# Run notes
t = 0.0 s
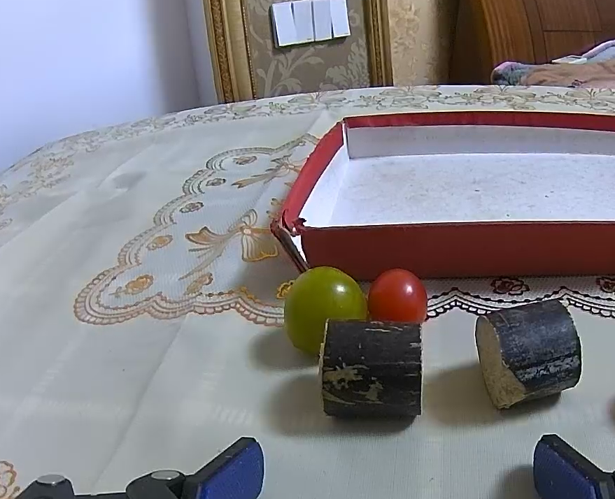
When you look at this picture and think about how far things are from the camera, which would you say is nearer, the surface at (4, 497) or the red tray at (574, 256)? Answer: the surface at (4, 497)
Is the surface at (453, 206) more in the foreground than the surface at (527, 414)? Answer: no
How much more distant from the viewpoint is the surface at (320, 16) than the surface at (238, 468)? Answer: 89.2cm
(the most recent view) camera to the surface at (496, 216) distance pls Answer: 30.3cm
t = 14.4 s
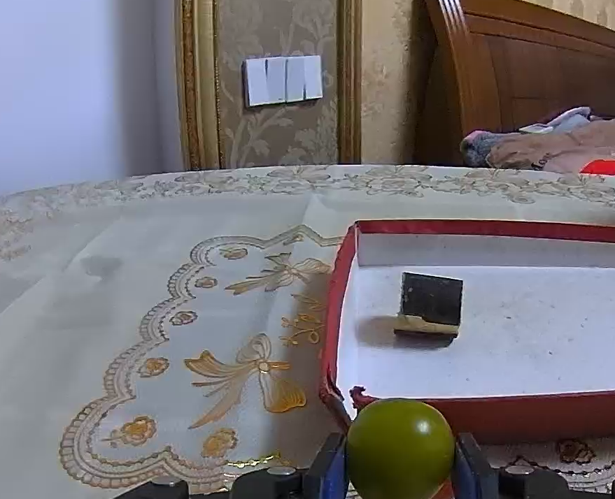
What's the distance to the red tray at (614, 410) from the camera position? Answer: 18.9cm
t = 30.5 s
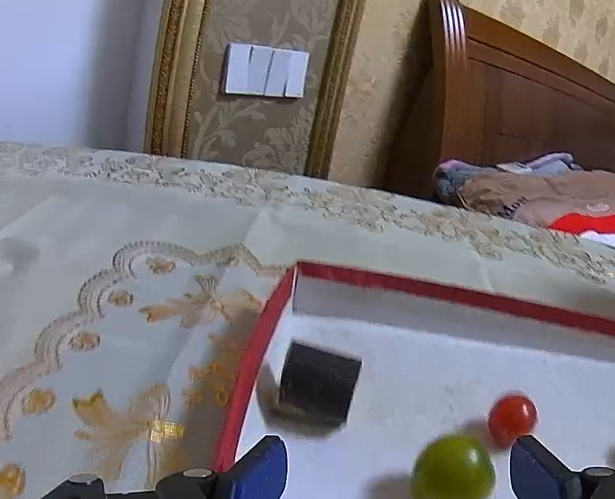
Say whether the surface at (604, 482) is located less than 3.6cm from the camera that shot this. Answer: no
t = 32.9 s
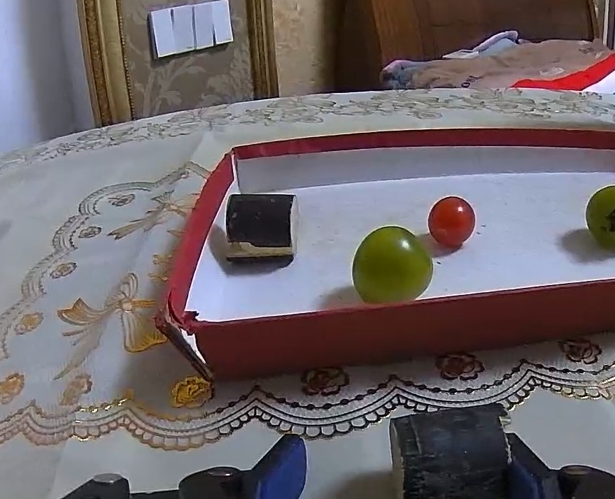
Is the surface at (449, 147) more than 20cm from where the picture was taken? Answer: yes
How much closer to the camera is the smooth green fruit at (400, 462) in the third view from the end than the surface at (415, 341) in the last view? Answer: 6.8cm
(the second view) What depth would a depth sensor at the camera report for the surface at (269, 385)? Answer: 25.7cm
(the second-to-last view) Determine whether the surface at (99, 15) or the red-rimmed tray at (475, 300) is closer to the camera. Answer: the red-rimmed tray at (475, 300)
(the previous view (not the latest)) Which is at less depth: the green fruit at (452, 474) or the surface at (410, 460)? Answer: the green fruit at (452, 474)
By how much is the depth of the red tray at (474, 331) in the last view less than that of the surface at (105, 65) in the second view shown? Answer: 67.0cm
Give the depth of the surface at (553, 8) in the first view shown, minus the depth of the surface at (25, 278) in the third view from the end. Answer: 89.6cm
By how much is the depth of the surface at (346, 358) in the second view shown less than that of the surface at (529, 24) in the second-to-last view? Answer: 118.9cm
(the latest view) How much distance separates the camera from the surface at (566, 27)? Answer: 198.2cm
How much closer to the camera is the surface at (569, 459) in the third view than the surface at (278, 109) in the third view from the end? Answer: 77.9cm
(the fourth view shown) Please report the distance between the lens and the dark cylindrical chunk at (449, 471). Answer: 11.7cm
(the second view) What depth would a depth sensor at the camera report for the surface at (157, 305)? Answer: 34.9cm
